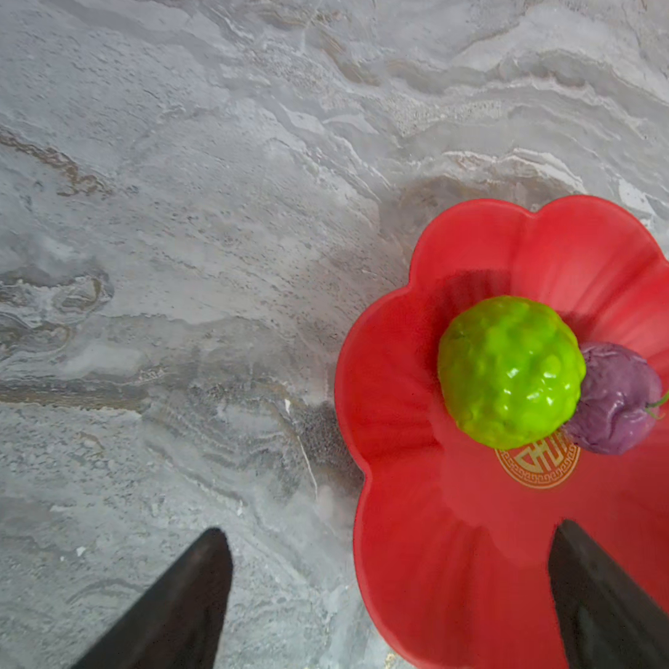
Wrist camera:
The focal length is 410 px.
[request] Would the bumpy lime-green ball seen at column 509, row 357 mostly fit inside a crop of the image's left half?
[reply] No
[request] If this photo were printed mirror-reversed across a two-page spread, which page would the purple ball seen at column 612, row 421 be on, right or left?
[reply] Left
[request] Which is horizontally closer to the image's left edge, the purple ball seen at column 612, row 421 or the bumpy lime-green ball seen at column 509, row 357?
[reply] The bumpy lime-green ball
